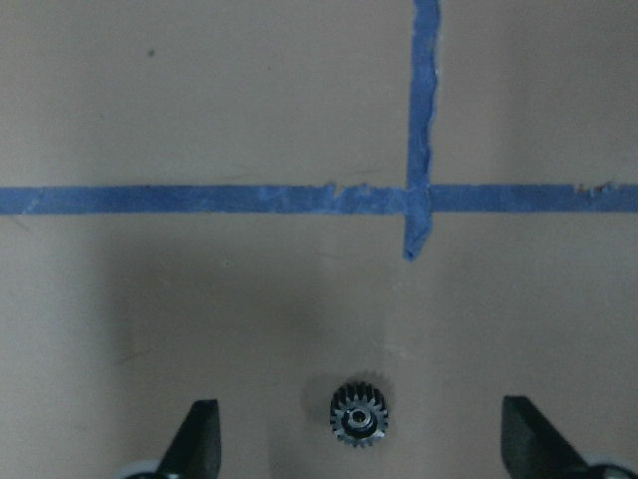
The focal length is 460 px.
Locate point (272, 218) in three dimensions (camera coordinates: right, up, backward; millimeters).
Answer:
(-18, 8, -168)

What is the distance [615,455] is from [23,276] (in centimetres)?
24.1

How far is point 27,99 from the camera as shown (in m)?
0.161

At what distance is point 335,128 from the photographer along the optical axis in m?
0.162

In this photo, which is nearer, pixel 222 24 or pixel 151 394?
pixel 222 24

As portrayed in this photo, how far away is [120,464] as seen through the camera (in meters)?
0.188

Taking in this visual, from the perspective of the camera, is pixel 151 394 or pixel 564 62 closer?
pixel 564 62

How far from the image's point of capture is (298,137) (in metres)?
0.162

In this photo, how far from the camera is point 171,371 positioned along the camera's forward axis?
0.180 m

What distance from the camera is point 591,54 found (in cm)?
15.6

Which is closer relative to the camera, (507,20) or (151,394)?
(507,20)

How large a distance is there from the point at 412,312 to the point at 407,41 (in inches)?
3.78

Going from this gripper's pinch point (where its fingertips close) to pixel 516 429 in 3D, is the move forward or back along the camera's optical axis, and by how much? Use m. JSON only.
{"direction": "back", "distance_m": 0.026}

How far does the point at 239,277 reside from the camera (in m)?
0.172

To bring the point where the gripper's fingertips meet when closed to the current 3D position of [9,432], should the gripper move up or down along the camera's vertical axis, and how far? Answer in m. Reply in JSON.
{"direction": "down", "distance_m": 0.020}

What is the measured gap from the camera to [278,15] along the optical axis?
155 millimetres

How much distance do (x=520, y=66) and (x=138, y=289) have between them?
0.158 metres

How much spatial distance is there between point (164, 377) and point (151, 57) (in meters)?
0.118

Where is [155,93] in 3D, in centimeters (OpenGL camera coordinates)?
(-5.8, 5.1, -16.0)

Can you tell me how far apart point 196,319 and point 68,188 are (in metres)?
0.067

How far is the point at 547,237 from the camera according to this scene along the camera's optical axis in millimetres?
167

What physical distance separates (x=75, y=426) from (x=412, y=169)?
0.545ft

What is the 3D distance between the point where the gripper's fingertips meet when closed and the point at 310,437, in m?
0.036

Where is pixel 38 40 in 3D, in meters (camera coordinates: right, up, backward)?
(-0.097, 0.069, -0.158)

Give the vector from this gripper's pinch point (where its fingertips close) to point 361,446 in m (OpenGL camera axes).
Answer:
(0.003, -0.022, -0.018)
